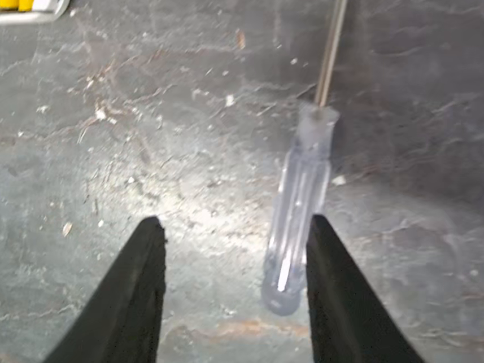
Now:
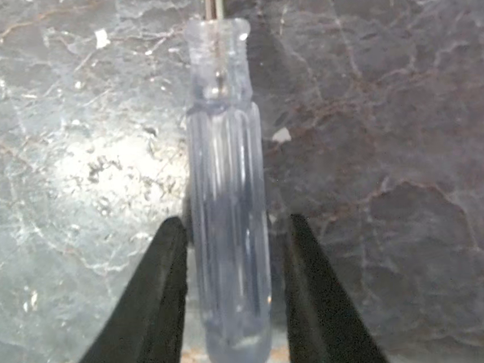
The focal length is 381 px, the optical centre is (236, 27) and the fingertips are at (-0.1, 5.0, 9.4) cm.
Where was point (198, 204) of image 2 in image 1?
[284, 215]
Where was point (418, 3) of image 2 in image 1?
[432, 111]
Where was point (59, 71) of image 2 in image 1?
[198, 116]
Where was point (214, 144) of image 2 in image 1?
[301, 180]
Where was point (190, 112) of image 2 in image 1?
[289, 157]
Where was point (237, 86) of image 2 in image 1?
[322, 148]
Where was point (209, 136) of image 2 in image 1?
[299, 175]
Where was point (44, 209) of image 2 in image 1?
[173, 205]
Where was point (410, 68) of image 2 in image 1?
[425, 150]
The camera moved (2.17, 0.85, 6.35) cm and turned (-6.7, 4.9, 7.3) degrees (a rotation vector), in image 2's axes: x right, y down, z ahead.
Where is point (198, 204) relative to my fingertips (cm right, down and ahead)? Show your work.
Match in image 1: (284, 215)
Lens distortion: small
Without the rotation = (284, 215) rotated by (6.7, -4.9, -7.3) degrees = (269, 156)
Shift in x = 269 - 198 = 71 px
Pixels from centre = 269 - 236 = 33 px
Depth = (focal length * move right - pixels from centre * move ahead) / shift = (381 * 2.17 - 33 * 6.35) / 71 = (826.77 - 209.55) / 71 = 617.22 / 71 = 8.7 cm
Right of the camera ≈ -0.9 cm
Down from the camera ≈ 3.8 cm
From the fingertips = (right, down, depth) - fingertips = (-0.9, 3.8, 8.7) - (-0.1, 5.0, 9.4) = (-0.8, -1.2, -0.7) cm
Between the fingers? maybe
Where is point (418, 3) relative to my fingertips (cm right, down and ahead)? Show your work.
Match in image 1: (432, 111)
Lens distortion: small, but non-square pixels can throw off triangulation
Depth ≈ 8.7 cm
Right of the camera = (x - centre x) * depth / focal length = (418 - 236) * 8.7 / 381 = 4.2 cm
Down from the camera = (y - centre y) * depth / focal length = (3 - 27) * 8.7 / 381 = -0.5 cm
From the fingertips = (right, down, depth) - fingertips = (4.2, -0.5, 8.7) - (-0.1, 5.0, 9.4) = (4.3, -5.5, -0.7) cm
Between the fingers? no
